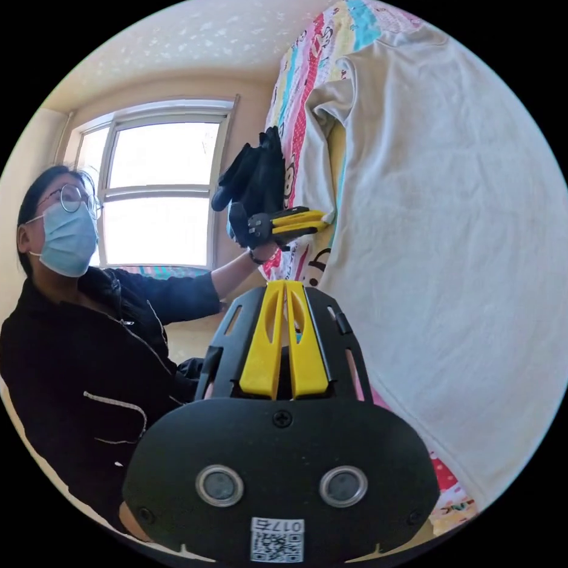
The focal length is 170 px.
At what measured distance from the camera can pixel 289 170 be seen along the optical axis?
49.3cm

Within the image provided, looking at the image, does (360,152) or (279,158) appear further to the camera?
(279,158)

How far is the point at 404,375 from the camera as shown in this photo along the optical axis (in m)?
0.138

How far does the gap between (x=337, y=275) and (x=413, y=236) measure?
0.136 metres

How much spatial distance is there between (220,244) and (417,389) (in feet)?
4.973

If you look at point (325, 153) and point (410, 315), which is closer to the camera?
point (410, 315)

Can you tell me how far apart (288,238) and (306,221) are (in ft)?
0.158

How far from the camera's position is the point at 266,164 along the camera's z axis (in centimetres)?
52.1

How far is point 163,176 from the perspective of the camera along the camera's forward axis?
1.124 meters

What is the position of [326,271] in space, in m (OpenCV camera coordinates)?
(0.074, -0.021, 0.289)

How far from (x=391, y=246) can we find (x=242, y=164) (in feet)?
2.033

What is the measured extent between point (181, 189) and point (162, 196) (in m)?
0.199

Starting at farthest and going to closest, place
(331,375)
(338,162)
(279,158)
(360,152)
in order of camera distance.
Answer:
(279,158) > (338,162) > (360,152) > (331,375)

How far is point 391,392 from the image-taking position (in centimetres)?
14.3

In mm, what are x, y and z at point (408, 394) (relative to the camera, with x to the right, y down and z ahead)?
(133, 116, 127)

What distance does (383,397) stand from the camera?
0.151m

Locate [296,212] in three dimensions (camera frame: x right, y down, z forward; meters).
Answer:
(0.025, -0.144, 0.323)

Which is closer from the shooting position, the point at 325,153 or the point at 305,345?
the point at 305,345

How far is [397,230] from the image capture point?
0.562ft

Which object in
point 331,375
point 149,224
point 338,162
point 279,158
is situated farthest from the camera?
point 149,224

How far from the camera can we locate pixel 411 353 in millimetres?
140

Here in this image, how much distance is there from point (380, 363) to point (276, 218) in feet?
0.982

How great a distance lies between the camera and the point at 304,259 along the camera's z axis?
0.379 meters
